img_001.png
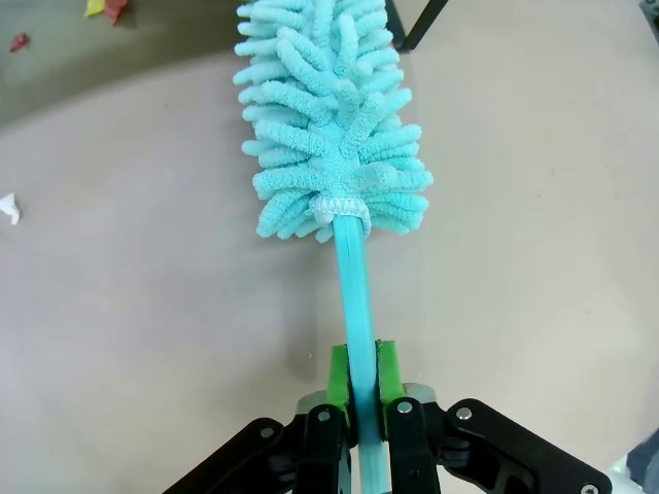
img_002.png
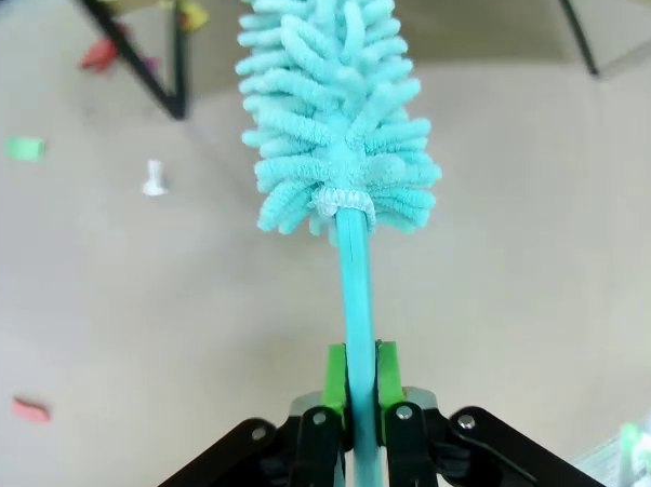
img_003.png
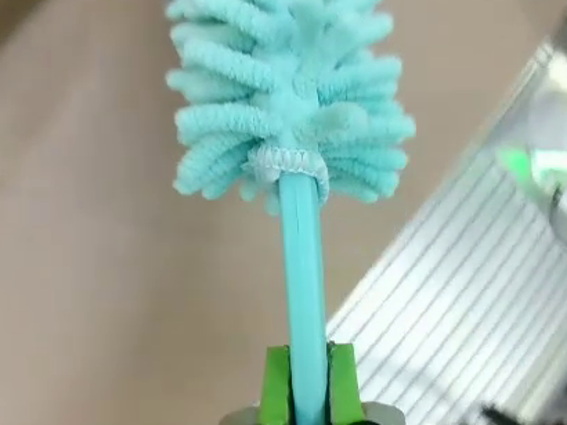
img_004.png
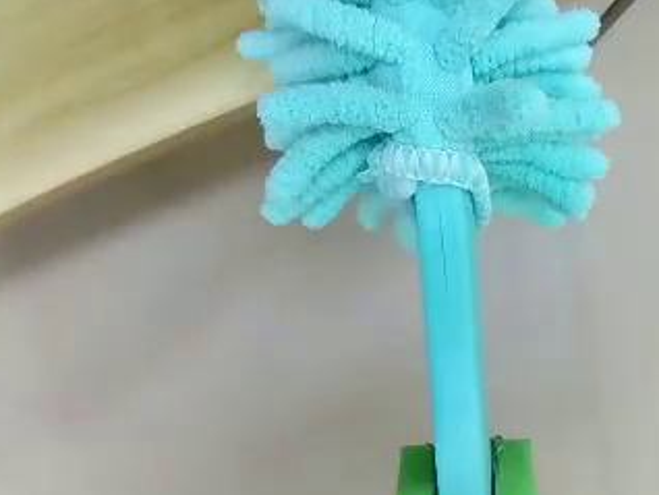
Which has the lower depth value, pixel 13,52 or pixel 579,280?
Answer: Pixel 13,52
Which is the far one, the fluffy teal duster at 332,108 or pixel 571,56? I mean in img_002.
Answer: Pixel 571,56
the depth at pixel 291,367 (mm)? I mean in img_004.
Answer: Around 388 millimeters
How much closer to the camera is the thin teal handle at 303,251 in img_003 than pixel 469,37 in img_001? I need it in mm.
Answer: 114 millimeters
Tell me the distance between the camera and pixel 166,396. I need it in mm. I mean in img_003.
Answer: Around 449 millimeters
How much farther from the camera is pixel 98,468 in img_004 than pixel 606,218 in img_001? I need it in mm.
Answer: 127 millimeters
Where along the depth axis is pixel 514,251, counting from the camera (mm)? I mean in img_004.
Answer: Around 390 millimeters
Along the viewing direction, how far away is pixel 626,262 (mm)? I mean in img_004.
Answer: Around 388 millimeters
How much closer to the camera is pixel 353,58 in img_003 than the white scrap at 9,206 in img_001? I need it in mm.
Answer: 49 millimeters
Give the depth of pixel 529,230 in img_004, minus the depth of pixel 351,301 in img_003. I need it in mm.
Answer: -265 millimeters
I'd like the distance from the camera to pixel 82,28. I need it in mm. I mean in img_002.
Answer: Around 287 millimeters
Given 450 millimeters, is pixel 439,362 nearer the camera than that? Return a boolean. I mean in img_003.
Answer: False
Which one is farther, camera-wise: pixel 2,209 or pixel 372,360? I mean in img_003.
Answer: Pixel 372,360
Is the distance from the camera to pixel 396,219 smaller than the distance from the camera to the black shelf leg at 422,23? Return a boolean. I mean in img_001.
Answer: True
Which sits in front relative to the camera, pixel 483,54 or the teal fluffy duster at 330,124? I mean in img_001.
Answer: The teal fluffy duster at 330,124
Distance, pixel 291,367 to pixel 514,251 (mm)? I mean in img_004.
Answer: Around 133 millimeters
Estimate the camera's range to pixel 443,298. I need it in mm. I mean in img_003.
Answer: Around 691 millimeters
